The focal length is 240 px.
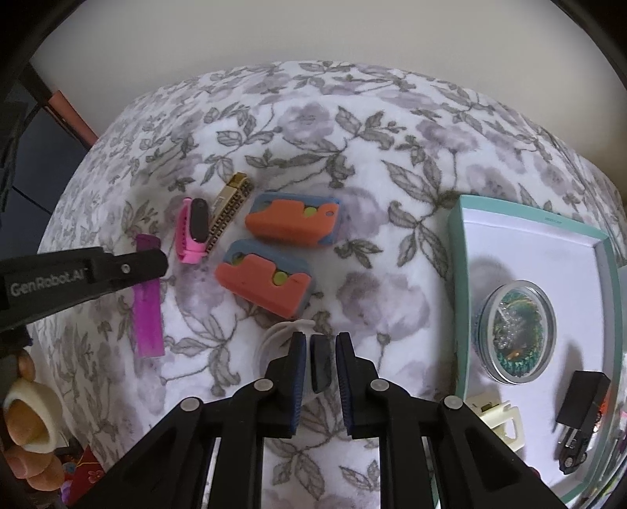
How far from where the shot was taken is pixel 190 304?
18.6cm

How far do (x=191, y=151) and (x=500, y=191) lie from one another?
356 mm

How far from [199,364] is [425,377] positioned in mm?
172

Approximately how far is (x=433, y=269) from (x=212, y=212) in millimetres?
184

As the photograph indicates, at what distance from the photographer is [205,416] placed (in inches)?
2.52

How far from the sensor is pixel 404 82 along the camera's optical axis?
9.25 inches

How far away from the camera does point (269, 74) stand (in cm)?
28.5

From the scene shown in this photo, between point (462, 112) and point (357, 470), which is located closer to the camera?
point (357, 470)

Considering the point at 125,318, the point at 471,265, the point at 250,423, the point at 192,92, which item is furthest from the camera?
the point at 192,92

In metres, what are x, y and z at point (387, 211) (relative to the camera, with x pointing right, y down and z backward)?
(0.056, -0.051, -0.182)

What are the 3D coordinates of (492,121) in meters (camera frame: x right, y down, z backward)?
(0.223, -0.197, -0.199)

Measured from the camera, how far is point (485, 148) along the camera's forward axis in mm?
188

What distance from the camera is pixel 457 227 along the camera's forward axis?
14.9 centimetres

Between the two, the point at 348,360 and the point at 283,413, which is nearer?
the point at 283,413

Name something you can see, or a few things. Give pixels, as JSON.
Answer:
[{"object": "round clear case", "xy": [517, 333]}]

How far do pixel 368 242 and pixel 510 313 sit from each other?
4.59 inches

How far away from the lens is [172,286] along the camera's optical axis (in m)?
0.19

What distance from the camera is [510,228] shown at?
0.522 ft
